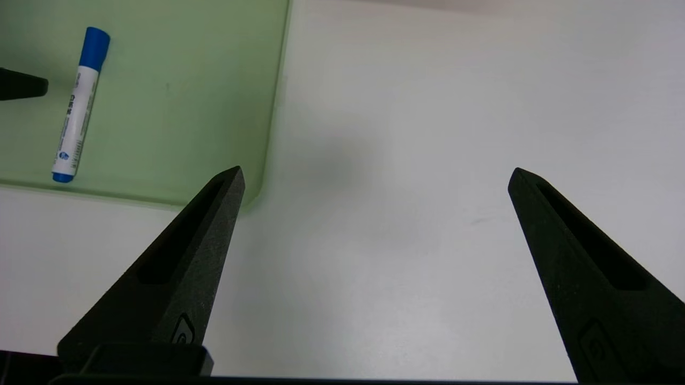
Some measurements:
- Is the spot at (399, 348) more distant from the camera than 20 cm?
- Yes.
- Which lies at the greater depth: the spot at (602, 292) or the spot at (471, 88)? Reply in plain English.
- The spot at (471, 88) lies farther out.
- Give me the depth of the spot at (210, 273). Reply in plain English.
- 9 cm from the camera.
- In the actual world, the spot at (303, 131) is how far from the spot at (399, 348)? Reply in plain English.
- Looks like 22 cm.
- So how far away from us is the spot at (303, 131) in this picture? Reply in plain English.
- Roughly 33 cm from the viewpoint.
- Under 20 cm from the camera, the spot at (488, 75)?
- No.
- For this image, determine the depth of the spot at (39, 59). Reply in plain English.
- It's about 33 cm away.
